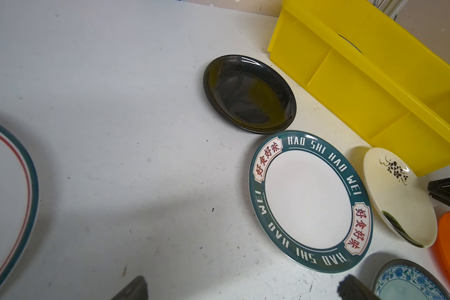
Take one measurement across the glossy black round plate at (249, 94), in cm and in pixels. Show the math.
True span: about 14.7 cm
Opposite edges: (207, 66), (291, 122)
Span in pixels = sqrt((291 - 207)^2 + (122 - 66)^2) = 101 px
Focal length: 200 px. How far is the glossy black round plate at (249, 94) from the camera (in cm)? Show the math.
Distance = focal length * true span / span in pixels = 200 * 14.7 / 101 = 29.1 cm
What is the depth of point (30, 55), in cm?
23.3
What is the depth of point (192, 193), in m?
0.22
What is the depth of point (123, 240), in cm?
18.3
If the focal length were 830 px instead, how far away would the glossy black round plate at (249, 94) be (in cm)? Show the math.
Distance = focal length * true span / span in pixels = 830 * 14.7 / 101 = 120.8 cm
